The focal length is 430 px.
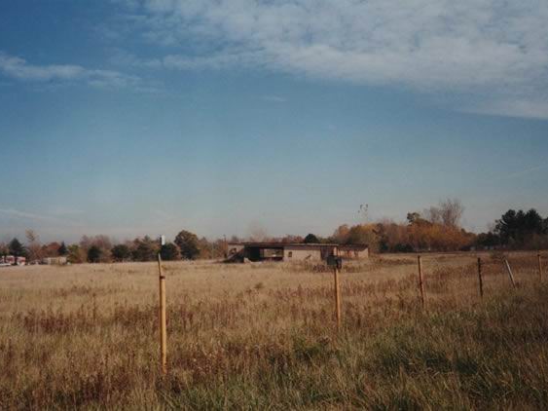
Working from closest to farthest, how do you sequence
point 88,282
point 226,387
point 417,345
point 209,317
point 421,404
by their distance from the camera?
point 421,404 → point 226,387 → point 417,345 → point 209,317 → point 88,282

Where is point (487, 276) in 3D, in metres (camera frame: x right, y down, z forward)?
(11.13, 3.70, 22.77)

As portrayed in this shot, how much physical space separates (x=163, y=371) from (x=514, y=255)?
57979 mm

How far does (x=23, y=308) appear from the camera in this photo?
14875 millimetres

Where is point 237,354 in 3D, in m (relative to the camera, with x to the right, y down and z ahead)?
(-0.64, 2.66, 7.72)

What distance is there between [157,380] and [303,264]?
129 feet

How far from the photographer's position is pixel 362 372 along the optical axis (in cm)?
597

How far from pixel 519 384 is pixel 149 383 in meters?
4.84

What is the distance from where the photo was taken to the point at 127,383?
634 cm

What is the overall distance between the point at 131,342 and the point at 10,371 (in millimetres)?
2327

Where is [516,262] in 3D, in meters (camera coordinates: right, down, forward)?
(20.02, 4.72, 36.03)

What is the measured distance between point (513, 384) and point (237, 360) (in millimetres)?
3986

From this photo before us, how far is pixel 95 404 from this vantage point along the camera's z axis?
18.1 feet

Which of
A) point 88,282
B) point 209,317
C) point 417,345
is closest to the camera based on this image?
point 417,345

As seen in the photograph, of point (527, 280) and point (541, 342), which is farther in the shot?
point (527, 280)

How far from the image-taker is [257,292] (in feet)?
59.3

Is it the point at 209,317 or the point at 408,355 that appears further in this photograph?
the point at 209,317

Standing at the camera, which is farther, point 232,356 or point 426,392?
point 232,356

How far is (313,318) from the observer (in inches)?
424

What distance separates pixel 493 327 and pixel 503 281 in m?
11.7

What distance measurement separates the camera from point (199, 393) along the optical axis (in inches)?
218

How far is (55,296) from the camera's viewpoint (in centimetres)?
1836

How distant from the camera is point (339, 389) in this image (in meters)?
5.31
